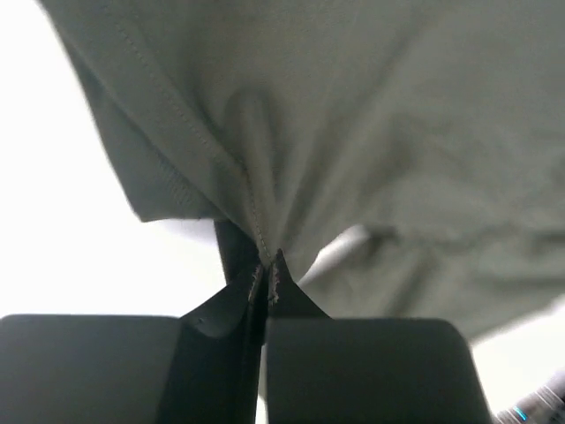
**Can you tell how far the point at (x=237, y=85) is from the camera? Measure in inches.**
5.1

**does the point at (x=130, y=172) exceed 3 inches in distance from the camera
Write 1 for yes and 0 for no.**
1

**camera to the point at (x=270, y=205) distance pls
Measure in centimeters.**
15.0

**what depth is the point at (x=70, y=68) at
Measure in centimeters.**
11.6

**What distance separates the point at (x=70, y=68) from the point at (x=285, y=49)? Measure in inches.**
3.0

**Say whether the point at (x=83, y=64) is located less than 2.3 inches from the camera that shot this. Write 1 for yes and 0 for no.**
0

